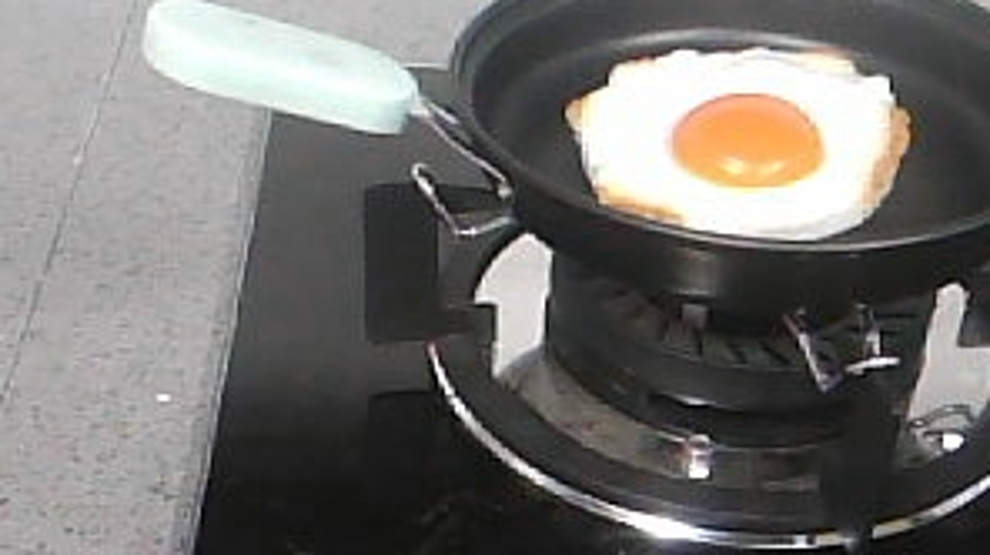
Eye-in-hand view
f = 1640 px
Q: Before I go further, how long is the pale green handle?
A: ~64 millimetres
Q: Estimate the real-world distance between the fried egg seen at (764, 138) and the pale green handle seen at (235, 55).
A: ~140 millimetres
